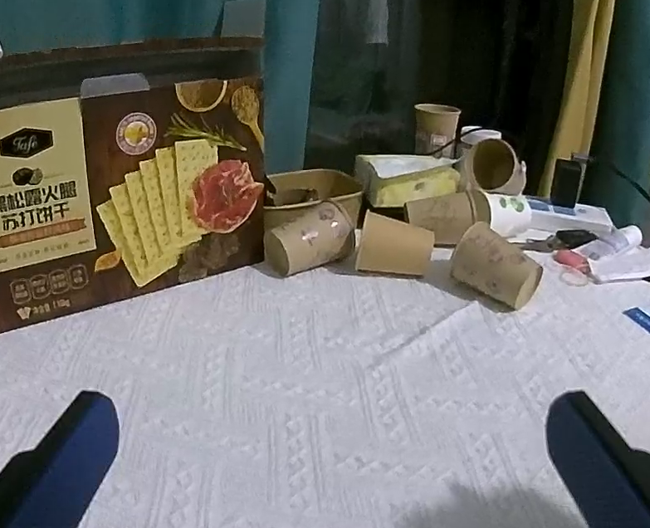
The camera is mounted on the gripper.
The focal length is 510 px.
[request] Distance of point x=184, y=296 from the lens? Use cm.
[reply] 52.2 centimetres
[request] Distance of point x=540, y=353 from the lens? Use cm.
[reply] 45.1 centimetres
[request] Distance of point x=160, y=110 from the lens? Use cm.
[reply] 45.5 centimetres
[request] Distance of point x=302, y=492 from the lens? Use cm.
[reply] 31.2 centimetres
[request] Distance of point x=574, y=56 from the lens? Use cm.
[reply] 98.9 centimetres
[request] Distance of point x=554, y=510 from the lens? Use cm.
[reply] 29.2 centimetres
